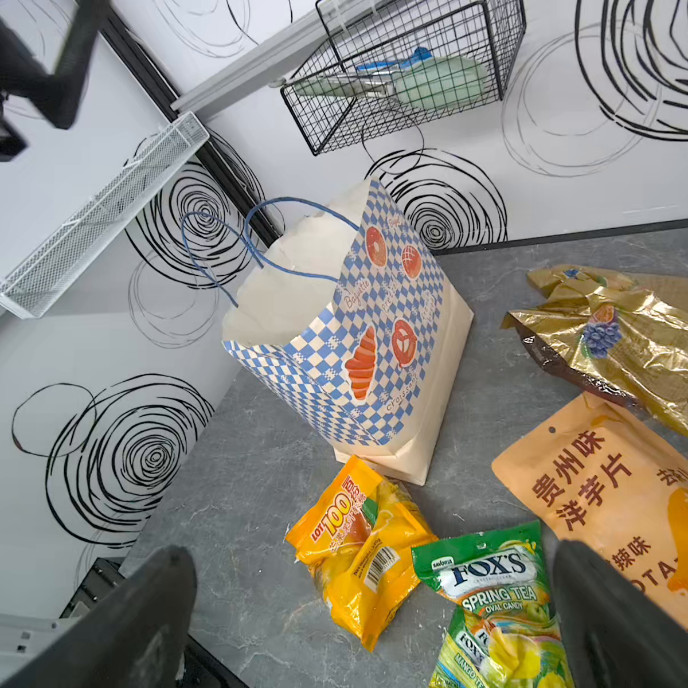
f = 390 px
**Question:** Would a gripper entering from the right border of the photo reach the green-yellow pack at (x=485, y=569) sooner than one entering from the left border?
**Answer:** yes

**Question:** Would the gold-brown foil pack at (x=642, y=337) appear on the right or left if this photo were shown unmirrored?
**Answer:** right

**Question:** Say the green-yellow pack at (x=485, y=569) is blown leftward. Does it drift toward the middle or the edge of the image?
**Answer:** the middle

**Question:** Which side of the frame should the arm head for if it wants to avoid the gold-brown foil pack at (x=642, y=337): left or right?
**Answer:** left

